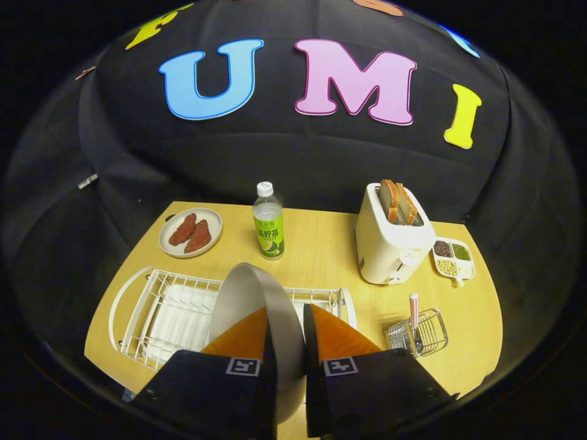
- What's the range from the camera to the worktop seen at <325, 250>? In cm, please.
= 49.4
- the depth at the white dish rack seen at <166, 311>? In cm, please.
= 33.1
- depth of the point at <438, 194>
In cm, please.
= 62.4
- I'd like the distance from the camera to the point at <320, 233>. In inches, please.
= 21.3
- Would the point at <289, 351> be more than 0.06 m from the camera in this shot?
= yes
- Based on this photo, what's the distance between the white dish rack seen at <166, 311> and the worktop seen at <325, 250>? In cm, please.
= 42.2
